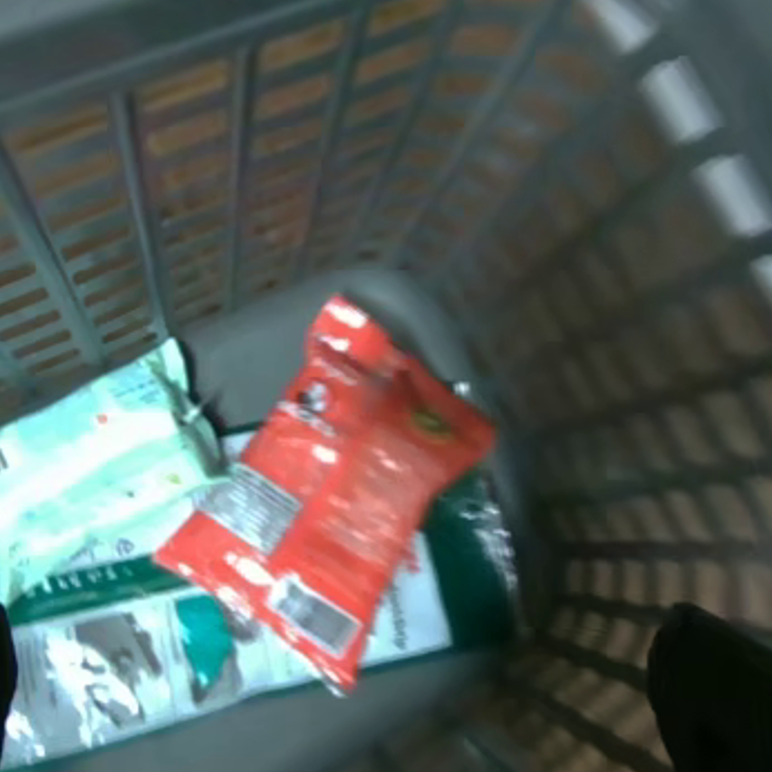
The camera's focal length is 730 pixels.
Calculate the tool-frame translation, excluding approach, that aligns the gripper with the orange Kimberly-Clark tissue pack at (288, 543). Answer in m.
Left 0.018 meters, down 0.147 meters.
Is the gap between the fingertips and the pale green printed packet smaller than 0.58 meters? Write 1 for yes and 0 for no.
1
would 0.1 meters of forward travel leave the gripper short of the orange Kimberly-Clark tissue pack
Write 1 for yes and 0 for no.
1
